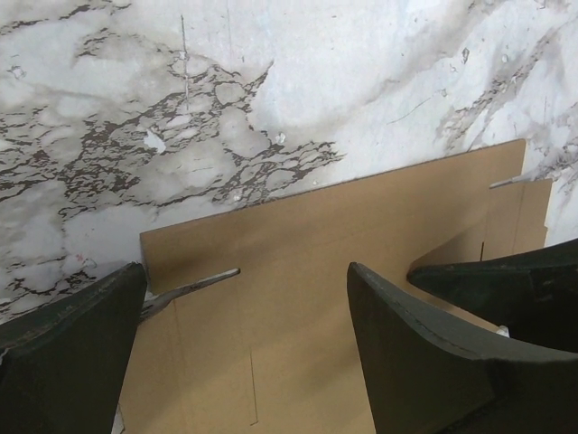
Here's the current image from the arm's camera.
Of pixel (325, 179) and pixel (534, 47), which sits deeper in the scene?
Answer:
Pixel (534, 47) is the more distant one.
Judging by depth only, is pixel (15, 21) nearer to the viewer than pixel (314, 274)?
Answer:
yes
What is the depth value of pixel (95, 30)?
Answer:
Around 12.1 cm.
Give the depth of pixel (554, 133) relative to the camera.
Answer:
I'd say 31.5 cm.
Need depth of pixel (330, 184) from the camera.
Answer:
About 19.4 cm from the camera.
